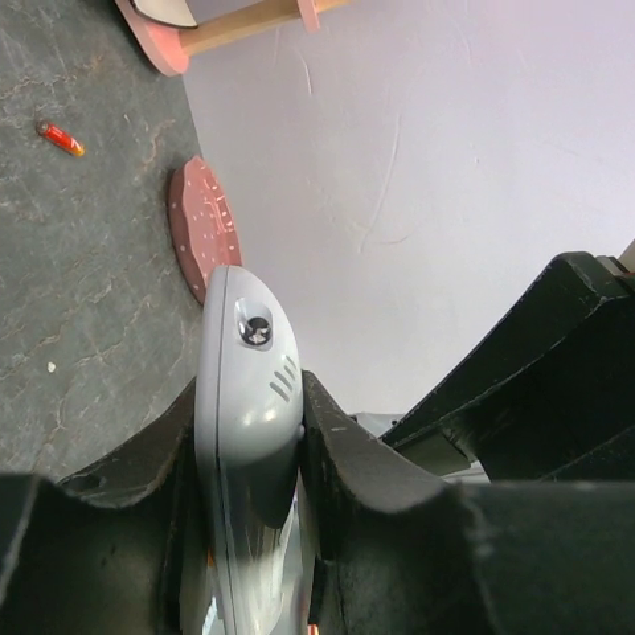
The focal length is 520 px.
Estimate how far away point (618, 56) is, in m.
0.646
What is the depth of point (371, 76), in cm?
69.8
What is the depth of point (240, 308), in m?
0.115
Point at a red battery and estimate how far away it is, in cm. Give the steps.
Location: (48, 131)
Edge pixels: (36, 123), (83, 152)
Span in pixels = √((83 - 36)² + (152 - 123)²) = 55 px
Physical span ≈ 3.9 cm
Distance = focal length · physical span / span in pixels = 520 · 3.9 / 55 = 36.9 cm
